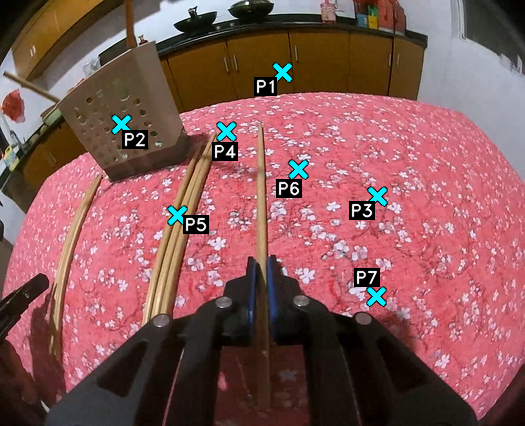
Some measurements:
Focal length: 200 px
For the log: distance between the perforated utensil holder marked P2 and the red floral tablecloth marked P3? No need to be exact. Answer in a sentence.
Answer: A straight line from the perforated utensil holder marked P2 to the red floral tablecloth marked P3 would be 262 mm long.
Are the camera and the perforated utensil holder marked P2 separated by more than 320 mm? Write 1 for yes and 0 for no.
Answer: 0
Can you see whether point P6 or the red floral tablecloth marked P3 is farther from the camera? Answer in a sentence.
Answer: Comparing how far point P6 and the red floral tablecloth marked P3 are from the camera, the farther is point P6.
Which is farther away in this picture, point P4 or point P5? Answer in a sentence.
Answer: For point P4 versus point P5, the deeper object is point P4.
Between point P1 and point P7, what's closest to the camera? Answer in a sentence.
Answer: Between point P1 and point P7, the lens is nearest to point P7.
